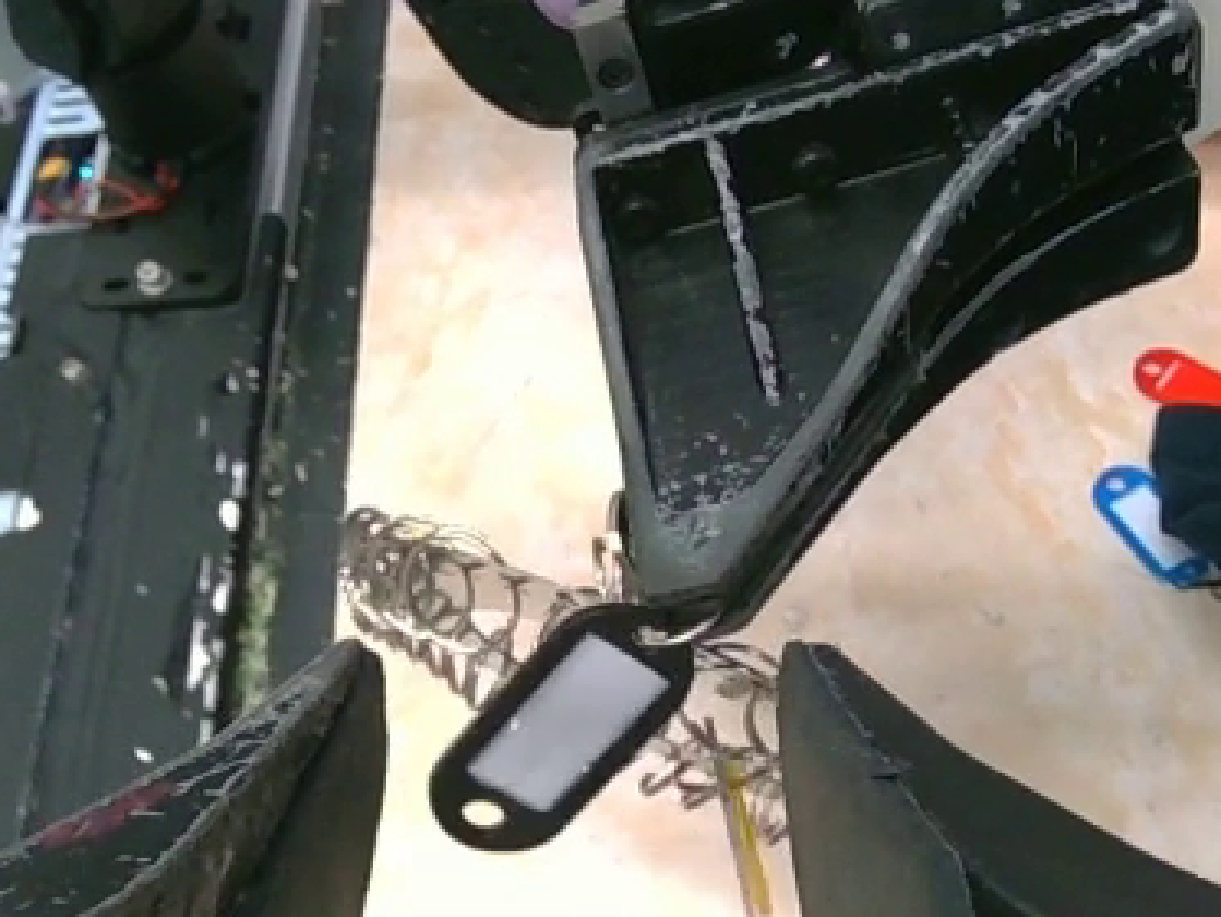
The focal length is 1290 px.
Input: I'd like the real length of the black tag at (597, 689), please. No need to be exact.
Output: 4 cm
Input: the depth at the red tag at (1170, 378)? No need to be exact.
Output: 47 cm
Input: Which sits further from the lens, the blue tag at (1127, 499) or the black tag at (597, 689)?
Output: The blue tag
Input: Quick check: width of the black tag at (597, 689)? No need to be exact.
Output: 2 cm
